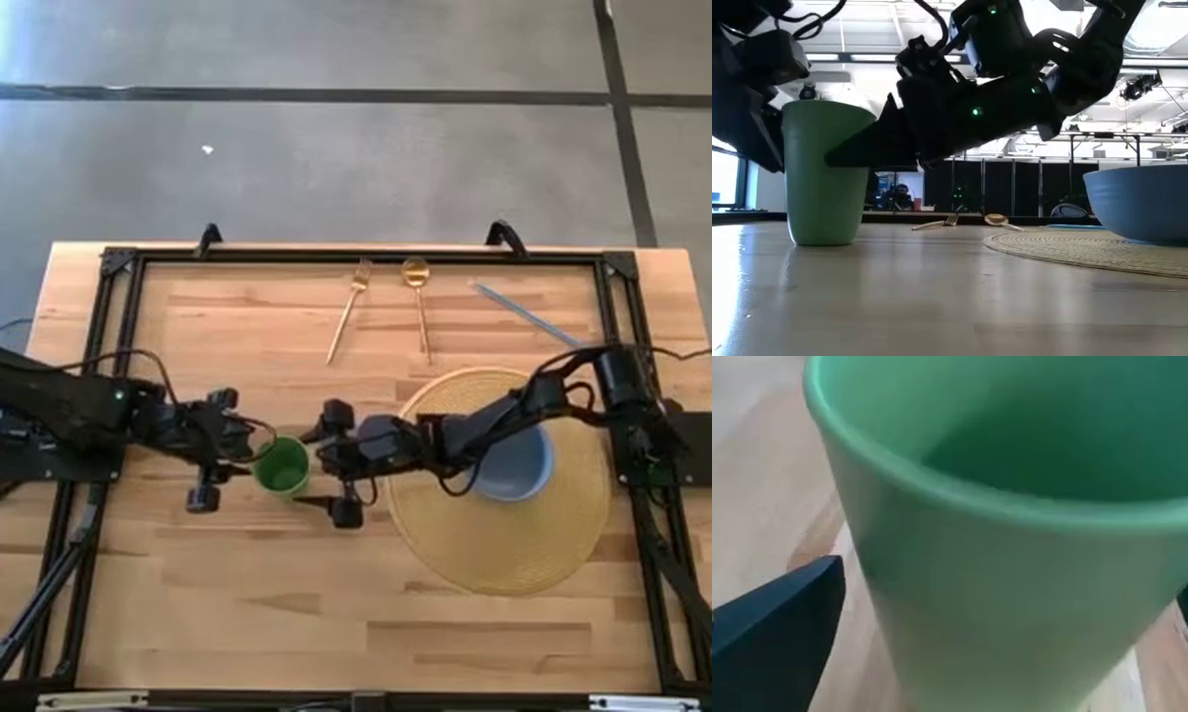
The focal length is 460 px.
Q1. Robot, is the cup located at (1036, 522) under 10 centimeters from your finger tips?
A1. Yes

